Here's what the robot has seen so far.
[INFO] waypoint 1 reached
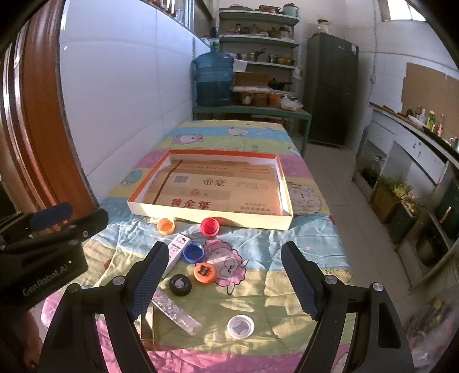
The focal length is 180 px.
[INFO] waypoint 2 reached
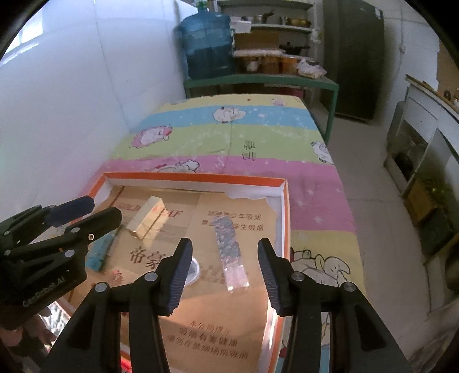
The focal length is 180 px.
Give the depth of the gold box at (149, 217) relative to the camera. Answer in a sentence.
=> Looking through the camera, the gold box at (149, 217) is about 0.204 metres away.
